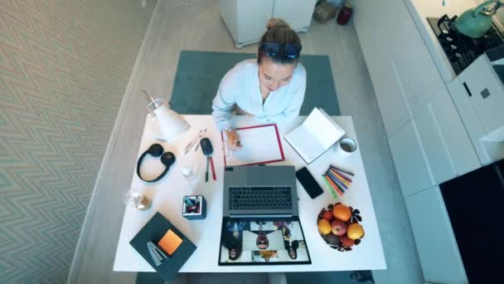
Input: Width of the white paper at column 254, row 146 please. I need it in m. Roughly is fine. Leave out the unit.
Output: 0.2
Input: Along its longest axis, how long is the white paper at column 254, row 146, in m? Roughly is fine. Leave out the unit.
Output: 0.3
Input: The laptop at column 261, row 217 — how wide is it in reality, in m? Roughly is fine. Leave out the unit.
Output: 0.3
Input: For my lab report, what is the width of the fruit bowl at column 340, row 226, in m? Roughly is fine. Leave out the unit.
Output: 0.2
